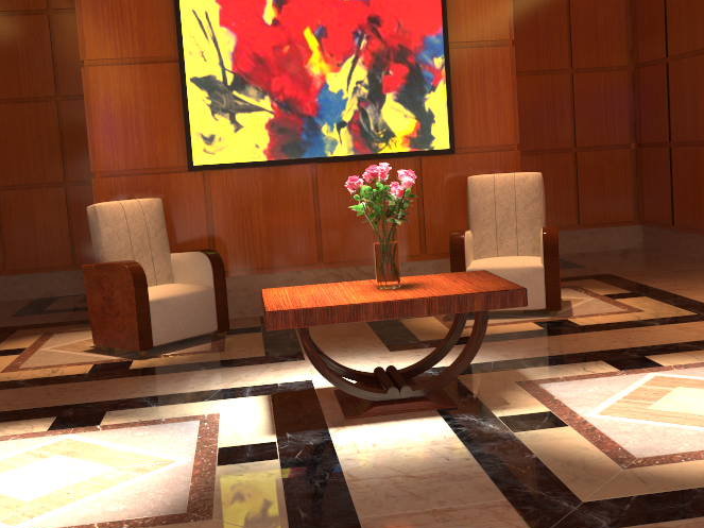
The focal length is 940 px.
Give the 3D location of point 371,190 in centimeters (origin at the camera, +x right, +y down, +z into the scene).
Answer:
(9, -34, 440)

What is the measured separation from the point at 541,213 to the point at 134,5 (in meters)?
3.28

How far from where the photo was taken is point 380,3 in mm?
6936

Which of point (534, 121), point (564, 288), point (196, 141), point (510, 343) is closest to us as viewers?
point (510, 343)

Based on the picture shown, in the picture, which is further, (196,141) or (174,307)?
(196,141)

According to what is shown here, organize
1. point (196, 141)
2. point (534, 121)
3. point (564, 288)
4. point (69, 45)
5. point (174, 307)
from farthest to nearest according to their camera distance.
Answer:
point (534, 121), point (69, 45), point (564, 288), point (196, 141), point (174, 307)

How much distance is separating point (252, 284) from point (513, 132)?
2.32 meters

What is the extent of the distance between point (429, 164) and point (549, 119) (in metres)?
2.80

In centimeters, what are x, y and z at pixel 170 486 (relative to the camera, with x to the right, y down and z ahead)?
(-67, 82, 355)

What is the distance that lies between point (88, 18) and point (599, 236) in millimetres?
5555

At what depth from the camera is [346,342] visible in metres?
5.95

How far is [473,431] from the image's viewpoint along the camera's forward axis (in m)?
3.92

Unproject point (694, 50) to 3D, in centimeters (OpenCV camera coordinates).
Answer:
(305, -190, 821)

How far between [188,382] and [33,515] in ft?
6.08

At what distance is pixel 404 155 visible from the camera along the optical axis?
7.07 m

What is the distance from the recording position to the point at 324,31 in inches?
272

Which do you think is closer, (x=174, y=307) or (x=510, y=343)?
(x=510, y=343)

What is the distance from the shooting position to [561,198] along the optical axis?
9.59 m

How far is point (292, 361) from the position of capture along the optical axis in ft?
18.1

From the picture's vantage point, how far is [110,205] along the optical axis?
20.7ft

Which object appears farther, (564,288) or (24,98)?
(24,98)

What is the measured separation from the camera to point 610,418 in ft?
13.0

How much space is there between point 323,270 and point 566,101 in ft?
12.2
